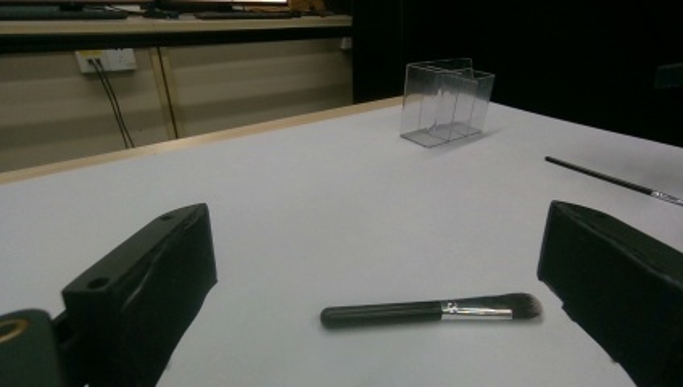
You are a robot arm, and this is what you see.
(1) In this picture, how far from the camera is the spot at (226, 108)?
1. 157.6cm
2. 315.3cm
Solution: 1. 157.6cm
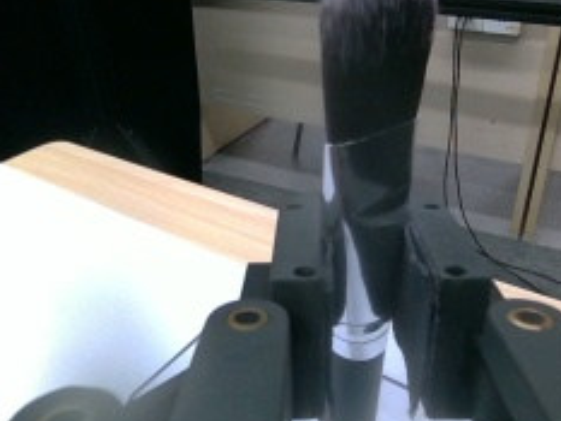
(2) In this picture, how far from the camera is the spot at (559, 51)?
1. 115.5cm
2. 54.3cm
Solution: 1. 115.5cm
